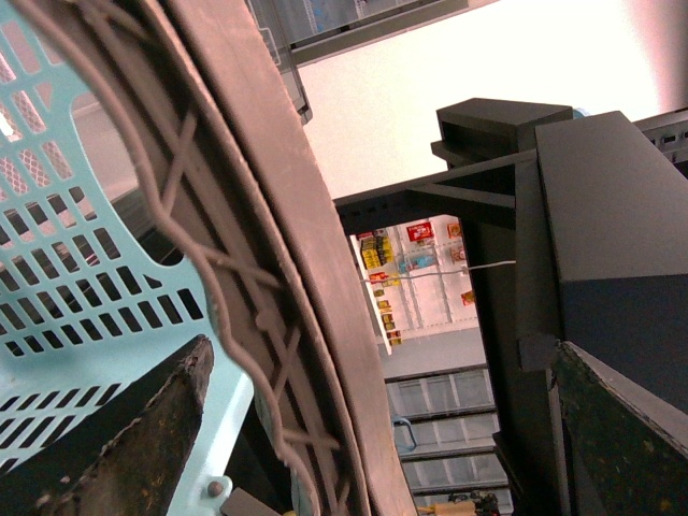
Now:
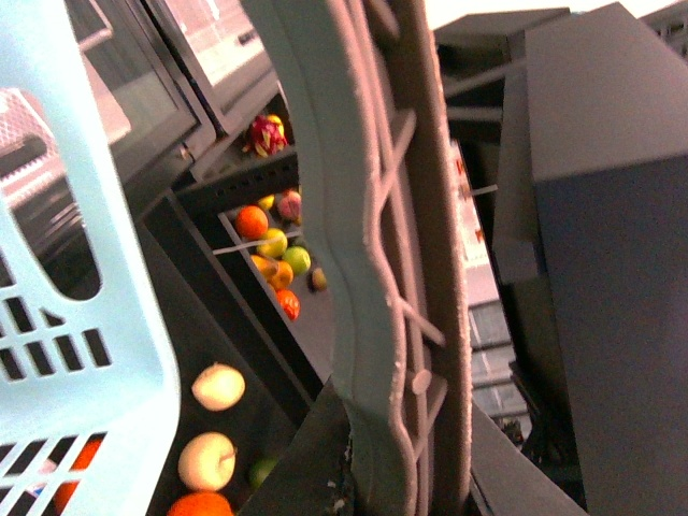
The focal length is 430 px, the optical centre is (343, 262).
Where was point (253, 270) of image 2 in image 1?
hidden
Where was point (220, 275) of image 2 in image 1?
hidden
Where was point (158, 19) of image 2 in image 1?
hidden
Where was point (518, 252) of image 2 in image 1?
[541, 344]
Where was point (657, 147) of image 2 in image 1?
[676, 262]
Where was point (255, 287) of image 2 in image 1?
hidden
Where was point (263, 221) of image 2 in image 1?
hidden
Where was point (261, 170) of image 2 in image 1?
hidden
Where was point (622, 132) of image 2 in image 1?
[641, 243]
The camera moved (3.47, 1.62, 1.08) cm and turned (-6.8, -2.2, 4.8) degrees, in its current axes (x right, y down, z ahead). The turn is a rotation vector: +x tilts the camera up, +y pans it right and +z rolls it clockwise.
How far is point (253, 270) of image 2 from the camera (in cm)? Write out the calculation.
Match in image 1: hidden, so can't triangulate
Depth by eye ≈ 91.8 cm
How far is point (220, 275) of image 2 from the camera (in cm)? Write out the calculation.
Match in image 1: hidden, so can't triangulate
Depth by eye ≈ 79.2 cm
